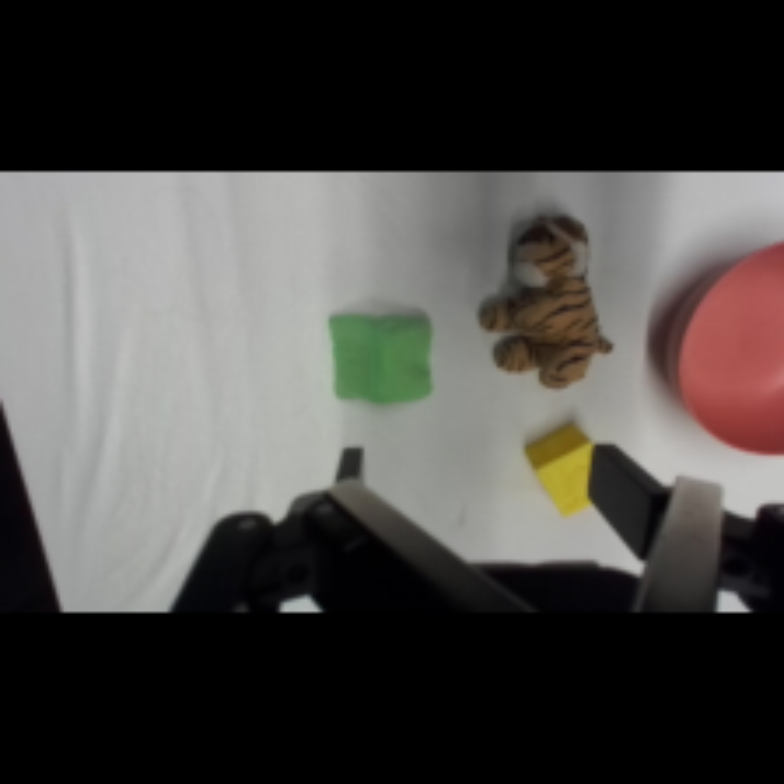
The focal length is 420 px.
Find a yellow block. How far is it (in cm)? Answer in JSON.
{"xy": [561, 467], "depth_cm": 37.7}
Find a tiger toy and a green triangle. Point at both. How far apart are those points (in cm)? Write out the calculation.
Tiger toy: pixel (547, 299), depth: about 33.6 cm
Green triangle: pixel (379, 355), depth: about 36.8 cm
Gap across the image: about 14.1 cm
Depth gap = 36.8 - 33.6 = 3.2 cm
Total distance = sqrt(gap across the image^2 + depth gap^2) = sqrt(14.1^2 + 3.2^2) = 14.5 cm
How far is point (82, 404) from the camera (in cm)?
45.2
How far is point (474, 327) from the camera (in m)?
0.402
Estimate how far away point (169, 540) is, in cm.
48.9
